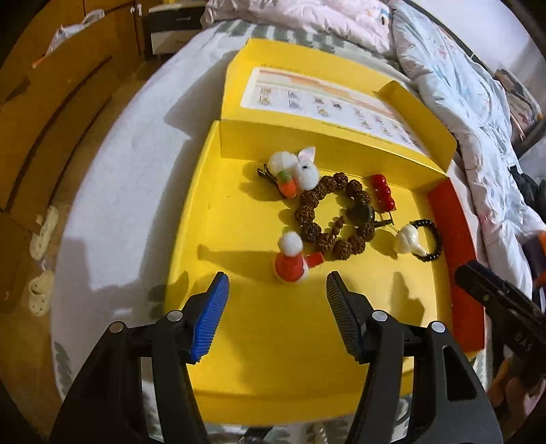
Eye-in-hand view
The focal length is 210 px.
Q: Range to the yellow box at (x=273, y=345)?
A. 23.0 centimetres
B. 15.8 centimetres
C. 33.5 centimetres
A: B
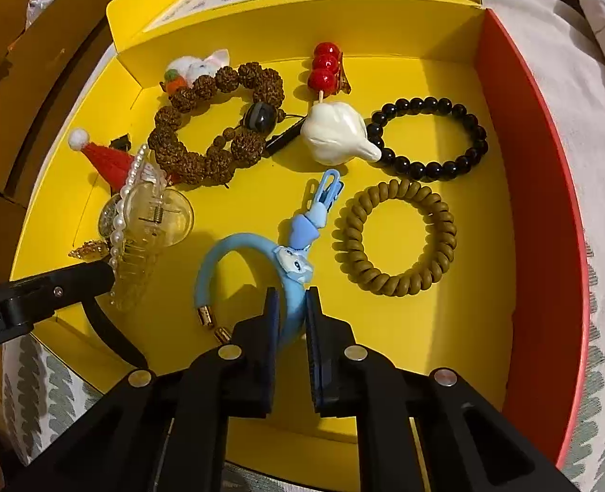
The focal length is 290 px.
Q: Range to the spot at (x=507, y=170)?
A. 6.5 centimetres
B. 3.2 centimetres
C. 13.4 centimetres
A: C
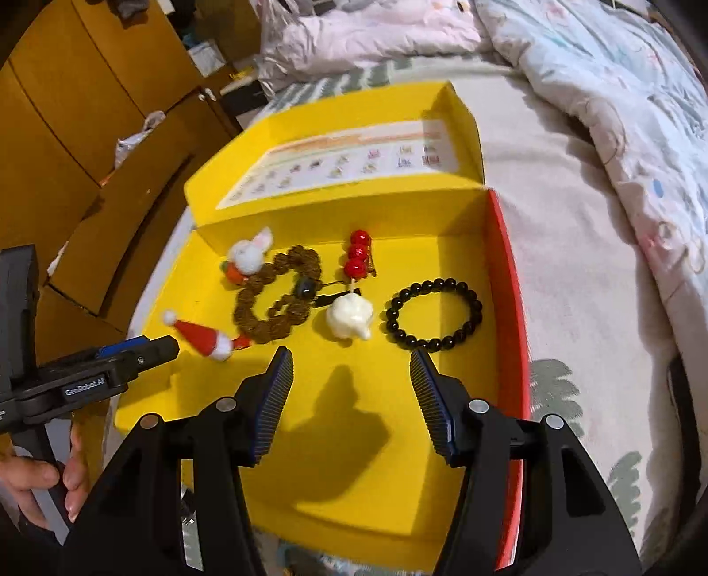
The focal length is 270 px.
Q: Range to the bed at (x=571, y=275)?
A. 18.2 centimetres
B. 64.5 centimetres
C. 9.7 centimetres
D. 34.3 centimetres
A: A
